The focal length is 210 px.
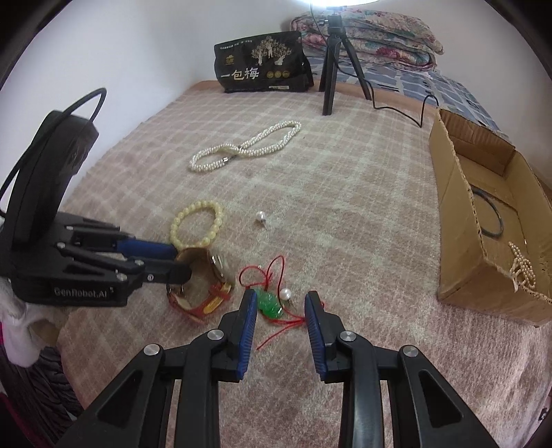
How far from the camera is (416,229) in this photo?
0.163 m

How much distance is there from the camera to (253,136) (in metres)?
0.282

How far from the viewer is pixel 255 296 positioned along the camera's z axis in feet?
0.375

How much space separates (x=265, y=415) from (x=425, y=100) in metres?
0.709

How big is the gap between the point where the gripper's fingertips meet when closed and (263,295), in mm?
26

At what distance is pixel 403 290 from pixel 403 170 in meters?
0.147

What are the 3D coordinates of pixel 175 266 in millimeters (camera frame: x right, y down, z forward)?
(-76, 20, 145)

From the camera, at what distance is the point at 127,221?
22.4 centimetres

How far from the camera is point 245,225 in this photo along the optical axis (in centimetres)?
19.0

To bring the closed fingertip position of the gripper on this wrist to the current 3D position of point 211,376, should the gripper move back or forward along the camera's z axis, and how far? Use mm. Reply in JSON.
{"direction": "back", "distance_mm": 70}

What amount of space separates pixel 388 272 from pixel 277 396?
12.1 centimetres

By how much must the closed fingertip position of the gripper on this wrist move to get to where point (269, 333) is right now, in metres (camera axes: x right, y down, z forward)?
(-0.007, 0.028, 0.009)

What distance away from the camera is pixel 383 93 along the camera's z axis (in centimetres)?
35.5

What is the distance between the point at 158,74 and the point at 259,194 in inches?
22.84

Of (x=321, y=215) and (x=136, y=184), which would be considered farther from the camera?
(x=136, y=184)

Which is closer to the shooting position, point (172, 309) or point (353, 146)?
point (172, 309)

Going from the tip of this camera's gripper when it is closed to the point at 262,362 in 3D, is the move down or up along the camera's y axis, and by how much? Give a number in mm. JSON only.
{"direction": "down", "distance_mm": 47}

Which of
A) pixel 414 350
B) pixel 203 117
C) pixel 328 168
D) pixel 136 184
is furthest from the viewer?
pixel 203 117

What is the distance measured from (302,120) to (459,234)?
274 millimetres

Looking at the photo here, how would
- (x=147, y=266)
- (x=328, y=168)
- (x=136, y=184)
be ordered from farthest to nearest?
1. (x=136, y=184)
2. (x=328, y=168)
3. (x=147, y=266)

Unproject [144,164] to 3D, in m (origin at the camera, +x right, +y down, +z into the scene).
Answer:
(-0.228, -0.129, 0.295)

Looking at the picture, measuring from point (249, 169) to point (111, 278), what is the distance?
19.0cm

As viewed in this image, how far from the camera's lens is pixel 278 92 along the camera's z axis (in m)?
0.387

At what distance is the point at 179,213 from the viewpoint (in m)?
0.208

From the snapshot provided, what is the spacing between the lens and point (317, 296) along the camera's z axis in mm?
111

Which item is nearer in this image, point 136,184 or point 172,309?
point 172,309

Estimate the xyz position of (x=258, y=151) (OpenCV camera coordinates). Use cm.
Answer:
(-2.4, -11.0, 24.7)
